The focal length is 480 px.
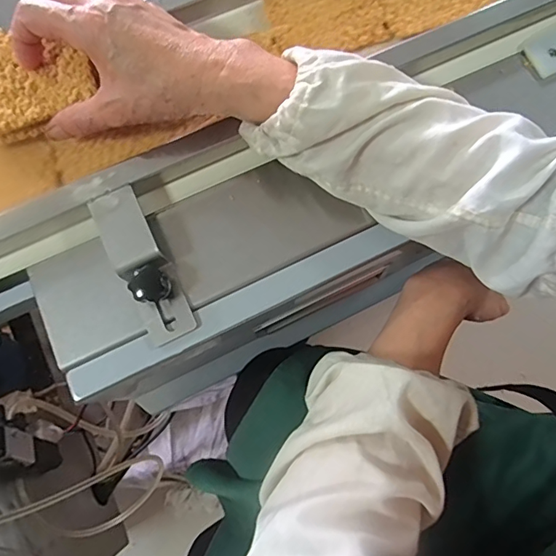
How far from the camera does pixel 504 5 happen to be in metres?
0.339

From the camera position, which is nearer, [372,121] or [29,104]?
[372,121]

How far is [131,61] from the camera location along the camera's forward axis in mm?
284

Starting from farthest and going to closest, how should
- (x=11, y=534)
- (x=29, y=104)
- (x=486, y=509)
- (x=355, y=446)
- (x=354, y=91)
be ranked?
(x=11, y=534) → (x=486, y=509) → (x=29, y=104) → (x=355, y=446) → (x=354, y=91)

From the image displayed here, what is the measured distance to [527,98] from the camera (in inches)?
13.51

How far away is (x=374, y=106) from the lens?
26.8cm

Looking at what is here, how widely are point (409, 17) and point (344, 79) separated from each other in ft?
0.449

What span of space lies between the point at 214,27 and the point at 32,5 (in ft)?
0.428

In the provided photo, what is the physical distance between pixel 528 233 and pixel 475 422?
0.446 feet

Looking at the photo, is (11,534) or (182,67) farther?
(11,534)

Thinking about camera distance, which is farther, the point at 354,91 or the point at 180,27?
the point at 180,27

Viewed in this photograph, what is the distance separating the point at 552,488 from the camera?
363 millimetres

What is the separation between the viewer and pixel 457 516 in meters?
0.374

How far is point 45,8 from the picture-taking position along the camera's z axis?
0.281 metres

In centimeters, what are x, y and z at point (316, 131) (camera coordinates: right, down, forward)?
(2.3, -8.5, 27.2)

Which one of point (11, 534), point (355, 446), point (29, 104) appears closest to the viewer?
point (355, 446)

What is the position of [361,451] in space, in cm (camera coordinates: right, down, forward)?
(5.0, 10.1, 29.0)

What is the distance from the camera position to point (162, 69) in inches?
11.16

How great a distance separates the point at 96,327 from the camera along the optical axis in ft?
1.084

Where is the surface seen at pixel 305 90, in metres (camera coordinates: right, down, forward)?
(0.016, -0.107, 0.266)

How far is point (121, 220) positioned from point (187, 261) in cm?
4.9

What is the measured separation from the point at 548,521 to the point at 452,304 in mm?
179

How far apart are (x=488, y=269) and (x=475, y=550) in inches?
8.81
